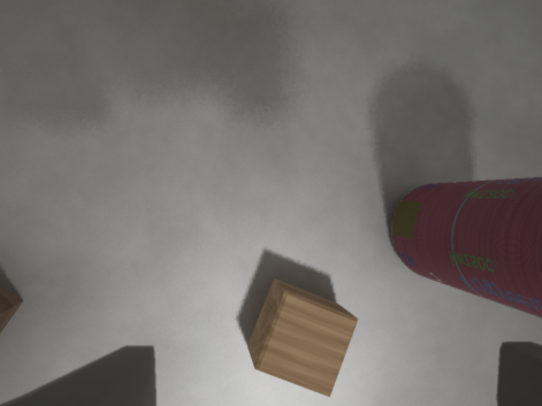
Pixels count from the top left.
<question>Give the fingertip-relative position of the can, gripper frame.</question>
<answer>7.2 cm right, 0.3 cm up, 7.7 cm forward</answer>
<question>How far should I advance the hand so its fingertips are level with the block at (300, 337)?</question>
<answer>roughly 12.5 cm</answer>
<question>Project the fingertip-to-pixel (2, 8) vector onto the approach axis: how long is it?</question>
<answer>roughly 17.9 cm</answer>
